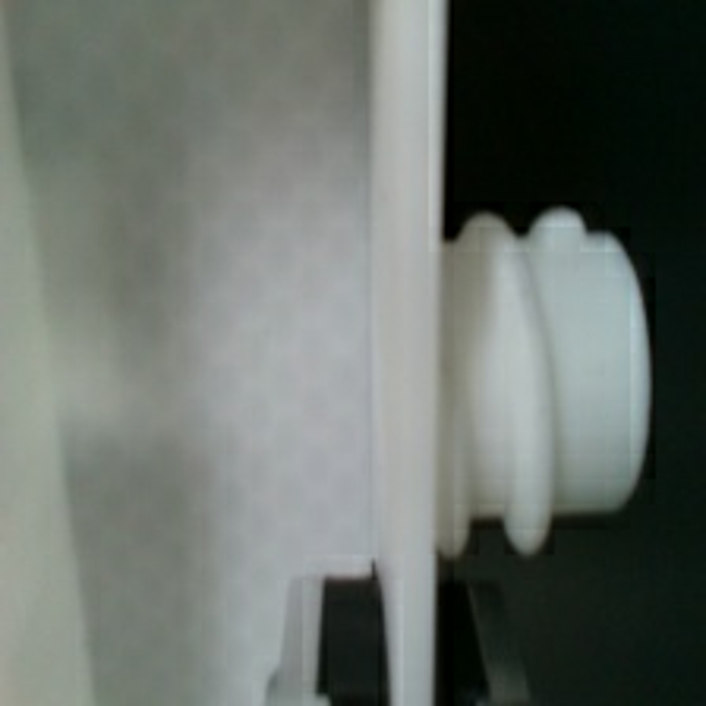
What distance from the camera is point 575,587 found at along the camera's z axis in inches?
4.54
